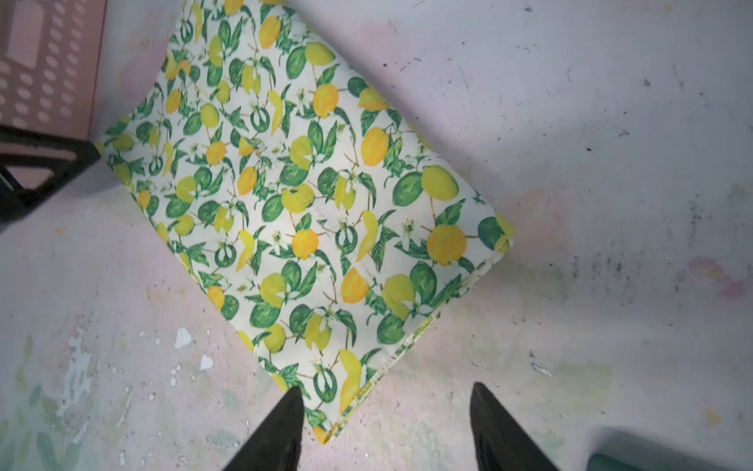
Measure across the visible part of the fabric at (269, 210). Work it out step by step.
True span: about 20.2 cm
Endpoints: (197, 282), (383, 98)
Span in the image = sqrt((383 - 197)^2 + (282 - 98)^2) = 262 px
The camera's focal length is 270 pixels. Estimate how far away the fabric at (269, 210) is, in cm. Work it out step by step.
Depth = focal length * true span / span in the image = 270 * 20.2 / 262 = 20.8 cm
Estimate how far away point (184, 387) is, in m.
0.241
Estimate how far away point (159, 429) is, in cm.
24.5
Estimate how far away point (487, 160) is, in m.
0.187
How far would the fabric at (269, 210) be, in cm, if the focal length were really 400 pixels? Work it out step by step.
Depth = focal length * true span / span in the image = 400 * 20.2 / 262 = 30.8 cm
